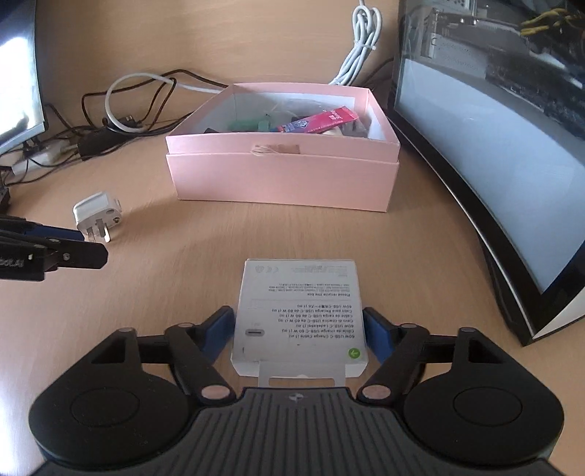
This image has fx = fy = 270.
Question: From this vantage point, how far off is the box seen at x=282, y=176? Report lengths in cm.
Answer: Roughly 21.9 centimetres

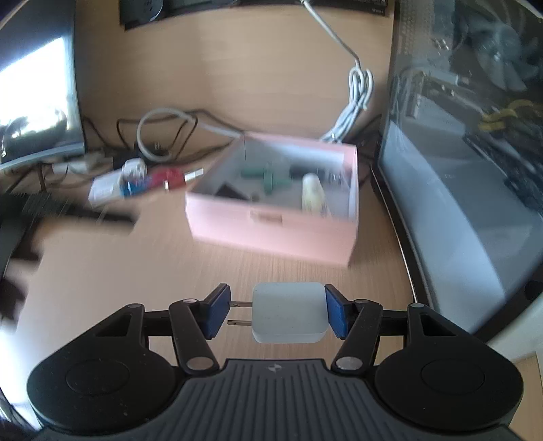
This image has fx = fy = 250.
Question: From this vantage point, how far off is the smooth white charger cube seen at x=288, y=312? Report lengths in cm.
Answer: Roughly 11.8 centimetres

